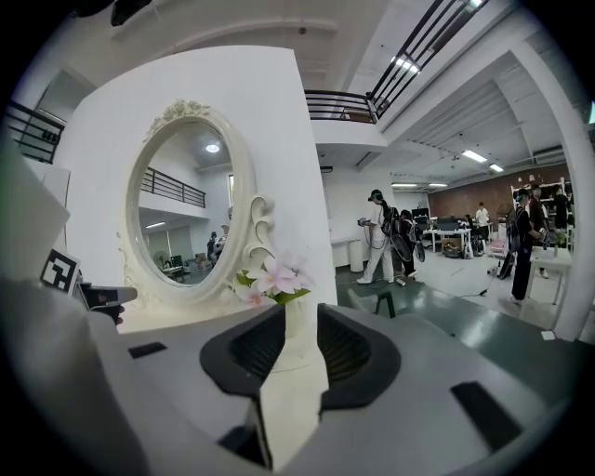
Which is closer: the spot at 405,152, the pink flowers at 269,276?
The pink flowers at 269,276

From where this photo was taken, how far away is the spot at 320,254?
411mm

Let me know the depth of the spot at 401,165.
3211mm

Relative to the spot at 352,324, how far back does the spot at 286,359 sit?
173mm

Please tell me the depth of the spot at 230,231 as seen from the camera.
346mm

